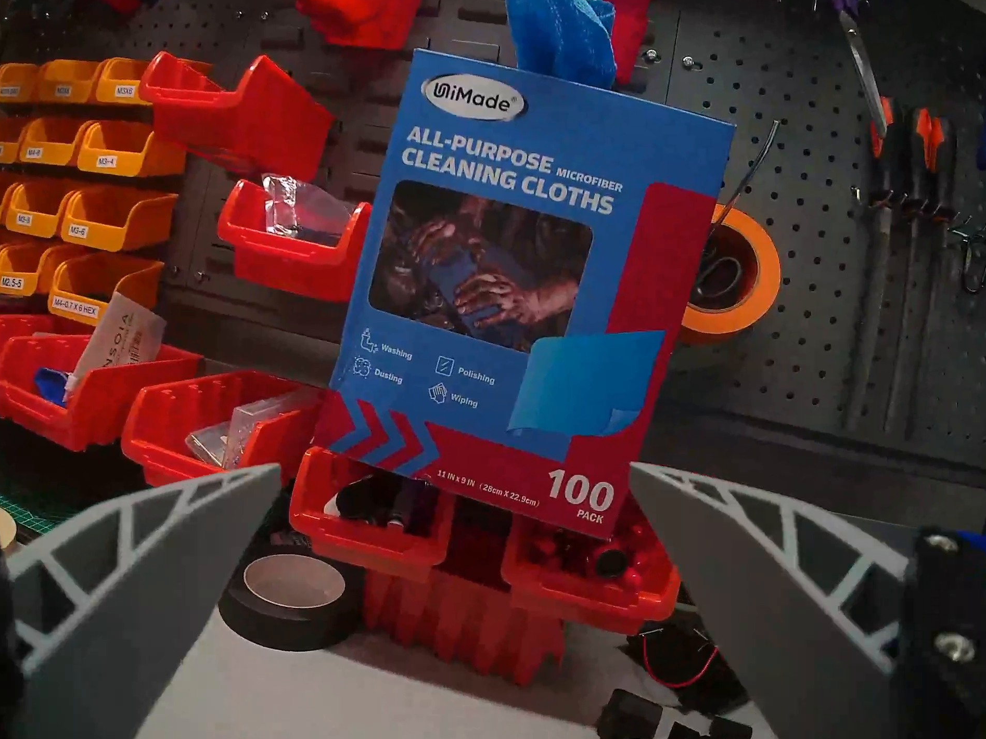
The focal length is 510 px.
On screen, is the tissue box seen at <536, 233> positioned down or up compared with the black pegboard seen at <772, 58>?
Answer:
down
Along the horizontal axis of the image, is the black pegboard seen at <772, 58> left or right of the blue cloth seen at <559, 29>?
Answer:
right
Find the black pegboard seen at <772, 58> in the image. Is the tissue box seen at <536, 233> to the right or left of it?
Answer:
left
At a 20in opening, is the tissue box seen at <536, 233> narrow enough for the gripper fingers?
Answer:
yes
In the image, should the blue cloth seen at <559, 29> move up or down to reach the tissue box seen at <536, 233>?
Answer:
down
Imagine the robot picked up the black pegboard seen at <772, 58> and placed it at the tissue box seen at <536, 233>. Would it have moved the object closer to the camera or farther from the camera?
Answer:
closer
The blue cloth seen at <559, 29> is the target. Does the black pegboard seen at <772, 58> need to go farther from the camera or closer to it to reach it? Answer with one word.
Answer:
closer
